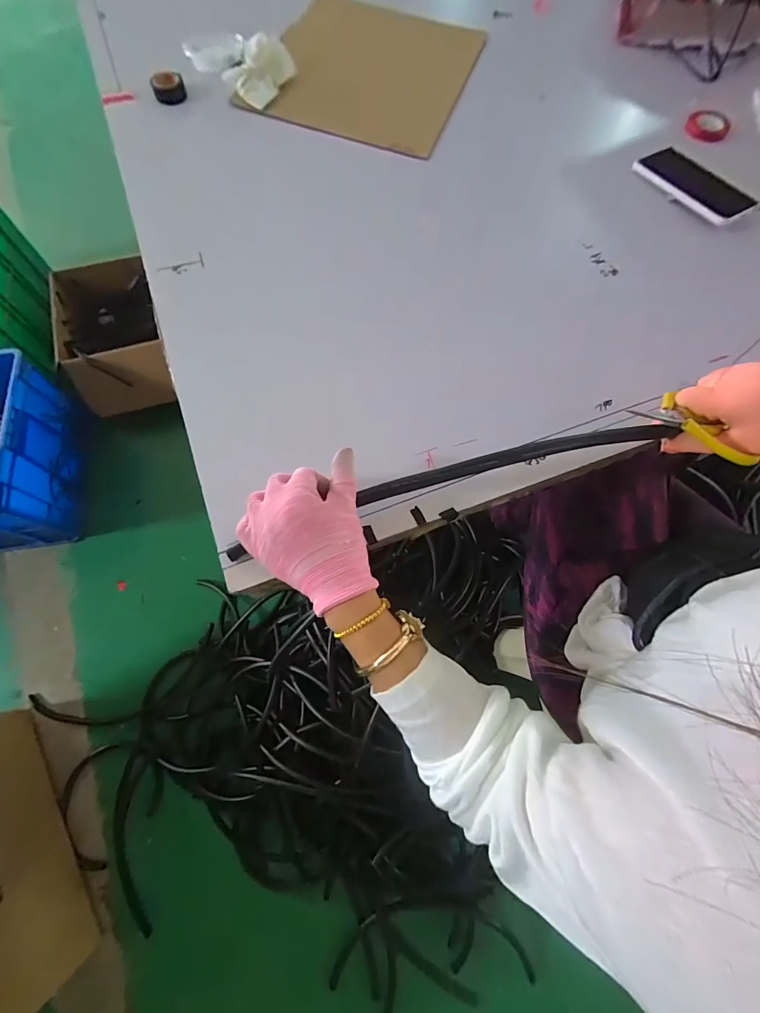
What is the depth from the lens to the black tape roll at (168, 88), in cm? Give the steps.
Opposite edges: (151, 87), (185, 87)
Physical size parallel to the image plane ≈ 4.9 cm
Size in the image = 185 - 151 = 34 px
Focal length ≈ 390 px
Depth = focal length × physical size / size in the image = 390 × 4.9 / 34 = 56.2 cm
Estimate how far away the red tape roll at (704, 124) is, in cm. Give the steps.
Opposite edges: (684, 126), (730, 126)
Physical size parallel to the image plane ≈ 7.0 cm
Size in the image = 730 - 684 = 46 px
Depth = focal length × physical size / size in the image = 390 × 7.0 / 46 = 59.3 cm
